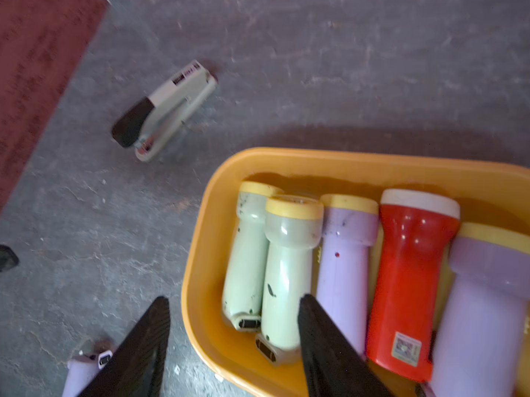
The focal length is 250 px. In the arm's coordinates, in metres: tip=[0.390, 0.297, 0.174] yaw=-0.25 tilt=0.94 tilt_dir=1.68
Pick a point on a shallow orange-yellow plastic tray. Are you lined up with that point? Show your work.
Shallow orange-yellow plastic tray: at (514, 197)
Spot straight below the gripper: (295, 298)
Error right in the image: about 0.140 m
Error up in the image: about 0.056 m
Image right, in the arm's axes = (cos(yaw), sin(yaw)) = (cos(-0.25), sin(-0.25)) = (0.969, -0.247)
Image up, in the arm's axes = (-sin(yaw), cos(yaw)) = (0.247, 0.969)
Move = error right * image right + error up * image up = 0.140 * (0.969, -0.247) + 0.056 * (0.247, 0.969) = (0.149, 0.020) m
Target = tip + move = (0.390, 0.297) + (0.149, 0.020) = (0.539, 0.317) m
Length of the move = sqrt(0.149^2 + 0.020^2) = 0.150 m
Lined up (within 0.02 m)? 0.150 >= 0.02, so no
